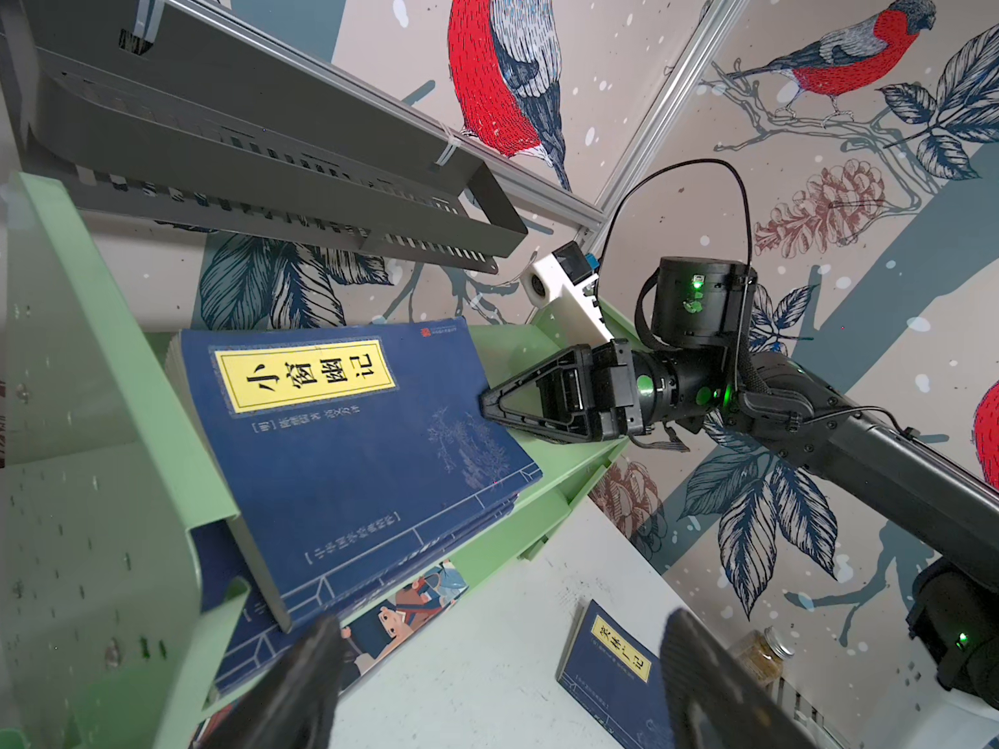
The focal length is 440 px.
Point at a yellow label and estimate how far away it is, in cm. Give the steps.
Position in the image: (271, 376)
Opposite edges: (224, 382), (388, 370)
Size in pixels = √((388 - 224)² + (382 - 370)²) = 164 px
Real size ≈ 8.9 cm
Depth = focal length × real size / size in pixels = 440 × 8.9 / 164 = 23.9 cm
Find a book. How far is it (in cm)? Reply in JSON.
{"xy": [608, 670], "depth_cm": 57.6}
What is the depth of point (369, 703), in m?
0.423
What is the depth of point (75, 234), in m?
0.162
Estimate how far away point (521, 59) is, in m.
0.555
